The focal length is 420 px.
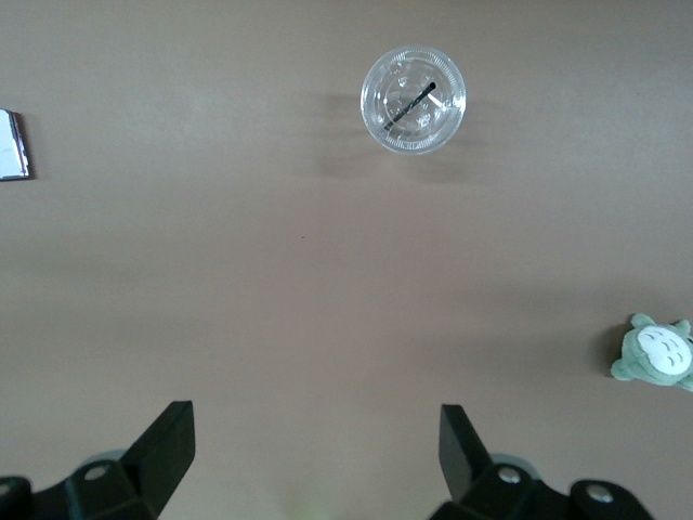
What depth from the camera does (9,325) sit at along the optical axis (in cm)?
61.4

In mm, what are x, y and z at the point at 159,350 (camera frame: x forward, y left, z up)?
(612, 278, -130)

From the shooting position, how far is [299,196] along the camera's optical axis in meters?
0.557

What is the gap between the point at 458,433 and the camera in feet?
0.410

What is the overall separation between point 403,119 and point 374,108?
3.0 cm

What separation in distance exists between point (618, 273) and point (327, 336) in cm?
40.5

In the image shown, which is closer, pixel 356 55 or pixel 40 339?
pixel 356 55

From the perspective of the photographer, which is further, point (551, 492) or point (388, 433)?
point (388, 433)

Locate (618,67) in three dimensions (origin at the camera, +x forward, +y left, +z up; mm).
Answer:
(507, -330, 237)

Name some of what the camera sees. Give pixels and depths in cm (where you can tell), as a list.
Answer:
- grey-green plush (655,353): 51.7 cm
- clear plastic cup (413,100)

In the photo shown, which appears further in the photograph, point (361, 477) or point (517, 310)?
point (361, 477)

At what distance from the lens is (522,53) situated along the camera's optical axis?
1.669 ft

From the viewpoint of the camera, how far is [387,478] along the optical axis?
64.0 cm

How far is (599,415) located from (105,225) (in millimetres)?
752

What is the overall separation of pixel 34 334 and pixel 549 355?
0.751 m

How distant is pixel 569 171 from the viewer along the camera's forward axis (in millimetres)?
535

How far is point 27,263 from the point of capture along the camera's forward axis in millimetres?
594

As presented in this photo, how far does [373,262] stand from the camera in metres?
0.571
